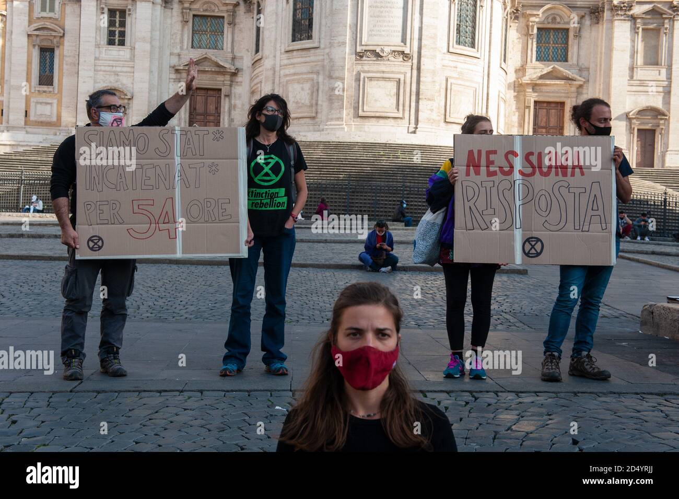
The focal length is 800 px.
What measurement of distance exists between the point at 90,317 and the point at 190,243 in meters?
3.13

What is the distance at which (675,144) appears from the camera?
40.4 m

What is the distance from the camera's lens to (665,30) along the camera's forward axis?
40719 millimetres

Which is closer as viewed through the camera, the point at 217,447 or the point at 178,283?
the point at 217,447

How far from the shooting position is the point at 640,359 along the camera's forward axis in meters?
6.57

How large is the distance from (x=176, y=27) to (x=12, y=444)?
4082 centimetres

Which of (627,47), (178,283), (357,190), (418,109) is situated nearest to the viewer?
(178,283)

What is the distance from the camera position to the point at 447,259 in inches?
218

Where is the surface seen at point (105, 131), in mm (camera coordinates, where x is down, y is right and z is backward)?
(-805, -1601, -5477)

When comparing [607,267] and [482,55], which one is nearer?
[607,267]

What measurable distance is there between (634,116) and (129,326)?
124ft

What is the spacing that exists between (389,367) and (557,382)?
367cm

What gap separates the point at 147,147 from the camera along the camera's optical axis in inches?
219

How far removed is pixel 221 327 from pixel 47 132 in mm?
37227

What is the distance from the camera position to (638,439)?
4.12m

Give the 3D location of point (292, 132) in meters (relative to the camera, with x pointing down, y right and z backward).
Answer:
(-5.24, -2.09, -35.78)

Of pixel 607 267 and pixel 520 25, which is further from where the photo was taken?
pixel 520 25

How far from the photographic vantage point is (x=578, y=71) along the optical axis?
139 feet

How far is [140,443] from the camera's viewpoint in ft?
12.7

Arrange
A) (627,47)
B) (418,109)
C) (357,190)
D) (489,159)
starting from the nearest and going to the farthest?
1. (489,159)
2. (357,190)
3. (418,109)
4. (627,47)

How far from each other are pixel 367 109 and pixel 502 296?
24.5 metres

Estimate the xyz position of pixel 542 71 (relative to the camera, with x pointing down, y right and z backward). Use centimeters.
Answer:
(-936, 1069, -4200)

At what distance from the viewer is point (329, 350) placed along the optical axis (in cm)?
229
